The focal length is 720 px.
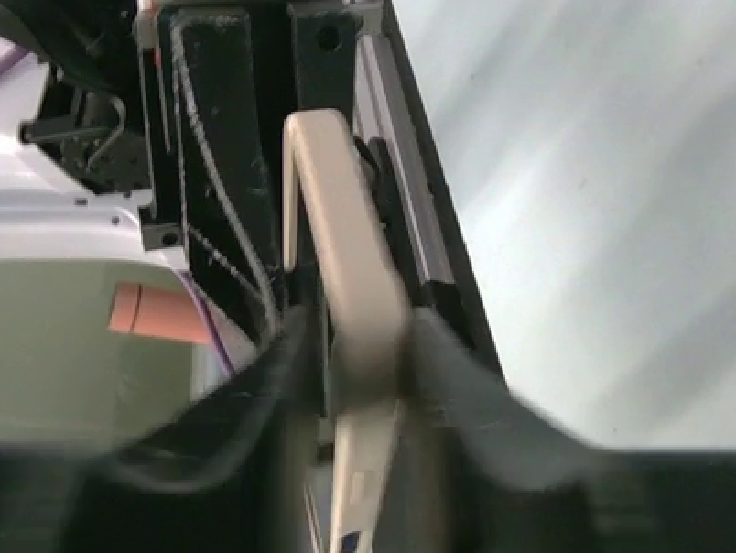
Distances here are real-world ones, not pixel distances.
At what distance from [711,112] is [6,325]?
37.93 inches

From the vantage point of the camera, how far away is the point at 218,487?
2.45 inches

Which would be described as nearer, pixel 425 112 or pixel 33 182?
pixel 33 182

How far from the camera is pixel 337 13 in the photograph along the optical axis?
21.4 cm

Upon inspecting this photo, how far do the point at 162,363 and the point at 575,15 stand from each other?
886 mm

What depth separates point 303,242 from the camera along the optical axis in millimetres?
204

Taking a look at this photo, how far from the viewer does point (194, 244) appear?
0.835ft

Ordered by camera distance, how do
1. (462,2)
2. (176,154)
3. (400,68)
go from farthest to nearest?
(400,68)
(462,2)
(176,154)

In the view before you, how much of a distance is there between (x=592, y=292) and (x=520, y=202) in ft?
0.270

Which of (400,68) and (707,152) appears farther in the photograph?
(400,68)

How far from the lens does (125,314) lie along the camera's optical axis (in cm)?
90.6

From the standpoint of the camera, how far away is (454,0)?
51.2 cm

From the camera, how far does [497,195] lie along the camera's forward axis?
0.419 meters

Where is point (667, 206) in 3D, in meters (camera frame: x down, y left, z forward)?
(-0.030, -0.126, 0.301)

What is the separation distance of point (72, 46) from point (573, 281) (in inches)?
9.70

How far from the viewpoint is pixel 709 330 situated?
0.893 feet

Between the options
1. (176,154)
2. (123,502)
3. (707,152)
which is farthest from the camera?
(707,152)

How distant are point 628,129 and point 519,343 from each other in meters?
0.122

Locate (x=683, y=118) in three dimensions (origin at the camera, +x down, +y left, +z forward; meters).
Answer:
(-0.067, -0.134, 0.300)

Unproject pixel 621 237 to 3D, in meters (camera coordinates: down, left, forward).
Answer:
(-0.018, -0.114, 0.323)

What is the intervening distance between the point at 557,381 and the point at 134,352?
0.851 metres

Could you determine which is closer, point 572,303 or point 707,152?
point 707,152

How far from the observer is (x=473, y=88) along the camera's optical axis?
0.465m
